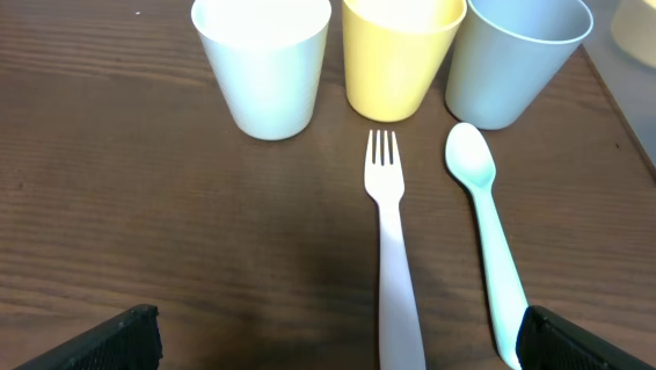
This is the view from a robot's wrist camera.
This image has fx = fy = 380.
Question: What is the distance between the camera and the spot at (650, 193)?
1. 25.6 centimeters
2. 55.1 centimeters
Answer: 1.

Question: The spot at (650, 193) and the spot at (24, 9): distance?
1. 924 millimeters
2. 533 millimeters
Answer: 2.

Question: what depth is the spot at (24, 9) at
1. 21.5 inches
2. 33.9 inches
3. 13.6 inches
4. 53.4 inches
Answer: 3.

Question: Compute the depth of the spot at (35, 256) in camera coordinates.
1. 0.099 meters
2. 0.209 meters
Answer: 2.

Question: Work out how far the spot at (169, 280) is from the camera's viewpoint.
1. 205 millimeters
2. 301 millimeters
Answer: 1.

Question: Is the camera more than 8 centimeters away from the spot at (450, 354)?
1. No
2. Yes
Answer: 2.

